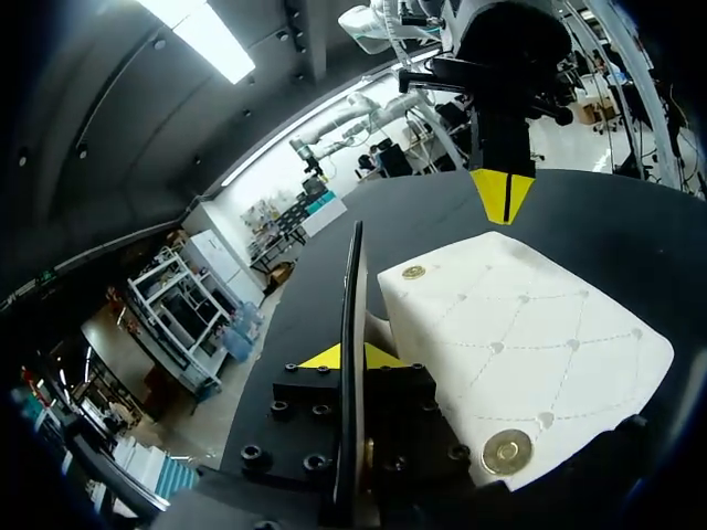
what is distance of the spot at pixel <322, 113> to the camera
The spot at pixel <322, 113> sits about 507.8 cm away.

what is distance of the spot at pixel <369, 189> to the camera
The spot at pixel <369, 189> sits about 174.3 cm away.

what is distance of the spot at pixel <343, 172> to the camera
The spot at pixel <343, 172> sits about 552.4 cm away.

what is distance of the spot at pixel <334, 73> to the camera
The spot at pixel <334, 73> sits about 440.5 cm away.

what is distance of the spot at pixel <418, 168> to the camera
The spot at pixel <418, 168> sits about 491.0 cm away.

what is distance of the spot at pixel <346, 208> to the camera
The spot at pixel <346, 208> sits about 156.3 cm away.

